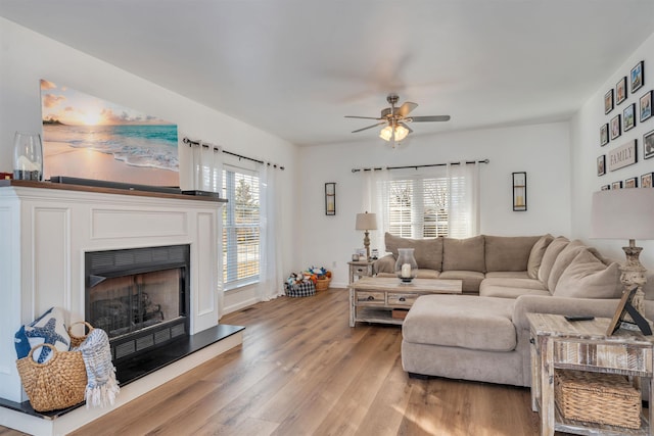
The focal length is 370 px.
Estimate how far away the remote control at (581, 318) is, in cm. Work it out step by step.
Edge pixels: (565, 318), (594, 318)
True size across the line of sight ≈ 16.6 cm
Size in pixels = 594 - 565 = 29 px
Distance from the camera = focal length * true size / size in pixels = 370 * 16.6 / 29 = 211.8 cm
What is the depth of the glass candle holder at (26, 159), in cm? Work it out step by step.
Edge pixels: (28, 133), (27, 180)
True size across the line of sight ≈ 28.5 cm
Size in pixels = sqrt((28 - 27)^2 + (180 - 133)^2) = 47 px
Distance from the camera = focal length * true size / size in pixels = 370 * 28.5 / 47 = 224.4 cm
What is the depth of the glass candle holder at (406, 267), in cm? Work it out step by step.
Edge pixels: (406, 248), (406, 282)
True size across the line of sight ≈ 38.0 cm
Size in pixels = 282 - 248 = 34 px
Distance from the camera = focal length * true size / size in pixels = 370 * 38.0 / 34 = 413.5 cm
